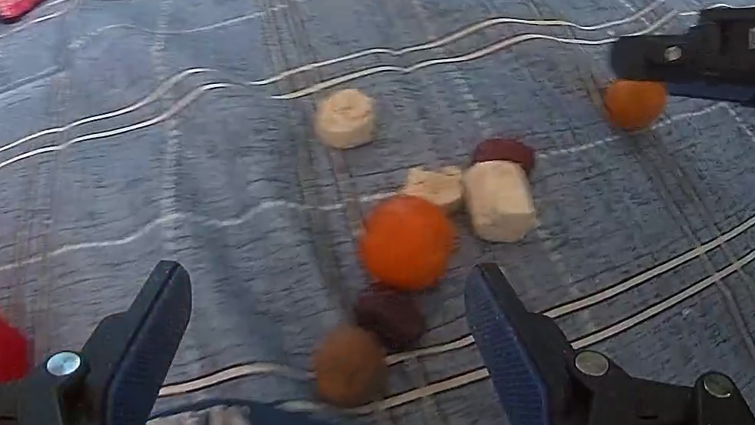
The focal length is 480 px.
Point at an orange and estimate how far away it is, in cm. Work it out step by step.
Position in the image: (407, 239)
Edges: (391, 287), (421, 199)
Apparent size = sqrt((421 - 391)^2 + (287 - 199)^2) = 93 px
Physical size ≈ 3.1 cm
Distance from the camera = focal length * physical size / apparent size = 480 * 3.1 / 93 = 16.0 cm
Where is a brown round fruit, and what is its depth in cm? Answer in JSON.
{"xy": [347, 363], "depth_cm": 13.3}
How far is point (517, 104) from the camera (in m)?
0.218
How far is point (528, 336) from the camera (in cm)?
8.0
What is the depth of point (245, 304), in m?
0.164
